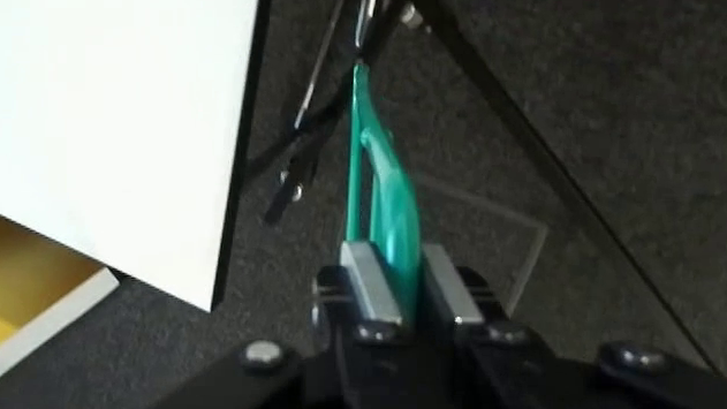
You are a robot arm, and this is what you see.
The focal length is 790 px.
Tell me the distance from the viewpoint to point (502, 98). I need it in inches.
46.3in.

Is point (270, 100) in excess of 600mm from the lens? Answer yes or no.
Yes.

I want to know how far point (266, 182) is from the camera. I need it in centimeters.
155.6cm.

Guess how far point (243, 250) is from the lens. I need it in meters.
1.640m.

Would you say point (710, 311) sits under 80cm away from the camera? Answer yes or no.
No.

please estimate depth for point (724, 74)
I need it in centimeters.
121.0cm.

